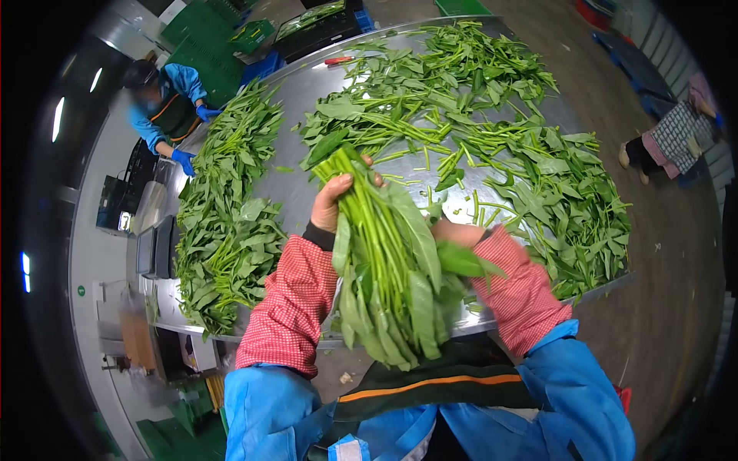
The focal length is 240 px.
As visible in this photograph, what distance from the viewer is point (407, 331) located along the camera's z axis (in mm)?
337

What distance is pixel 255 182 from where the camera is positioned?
28.45 inches

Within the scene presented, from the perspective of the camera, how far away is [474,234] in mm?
335

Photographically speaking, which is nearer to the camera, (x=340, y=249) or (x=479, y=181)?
(x=340, y=249)

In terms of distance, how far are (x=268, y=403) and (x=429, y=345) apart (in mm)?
239

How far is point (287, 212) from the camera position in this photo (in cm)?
66.3

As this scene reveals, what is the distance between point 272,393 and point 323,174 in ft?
0.901

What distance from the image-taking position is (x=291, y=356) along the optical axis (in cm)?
25.7

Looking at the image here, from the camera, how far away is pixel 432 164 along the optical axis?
561 millimetres

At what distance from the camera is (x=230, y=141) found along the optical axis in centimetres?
75.2

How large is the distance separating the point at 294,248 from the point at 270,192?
1.621ft

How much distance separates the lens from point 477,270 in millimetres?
278

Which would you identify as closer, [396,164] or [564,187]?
[564,187]

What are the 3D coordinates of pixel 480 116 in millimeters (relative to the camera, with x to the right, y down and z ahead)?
(263, -337, 541)

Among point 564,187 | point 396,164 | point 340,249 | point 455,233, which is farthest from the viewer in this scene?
point 396,164

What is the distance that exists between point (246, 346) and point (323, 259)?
162mm

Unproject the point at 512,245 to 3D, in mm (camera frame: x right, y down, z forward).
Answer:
(187, 9, 306)

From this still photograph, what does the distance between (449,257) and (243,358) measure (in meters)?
0.296

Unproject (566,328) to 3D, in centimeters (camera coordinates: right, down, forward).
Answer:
(26.2, 12.9, 24.5)

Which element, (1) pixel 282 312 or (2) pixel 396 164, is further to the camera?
(2) pixel 396 164

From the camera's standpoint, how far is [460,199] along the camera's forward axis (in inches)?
20.92

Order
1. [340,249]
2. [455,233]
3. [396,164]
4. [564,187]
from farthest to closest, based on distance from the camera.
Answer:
[396,164]
[564,187]
[455,233]
[340,249]

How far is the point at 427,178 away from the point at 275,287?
16.69 inches
